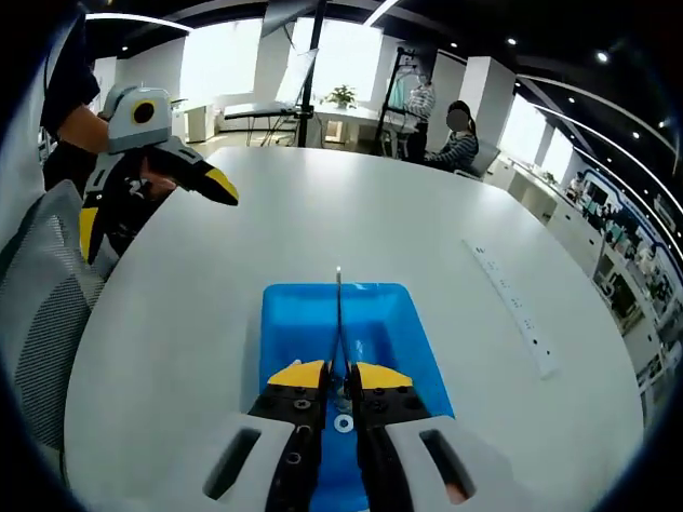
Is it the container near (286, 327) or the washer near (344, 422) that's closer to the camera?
washer

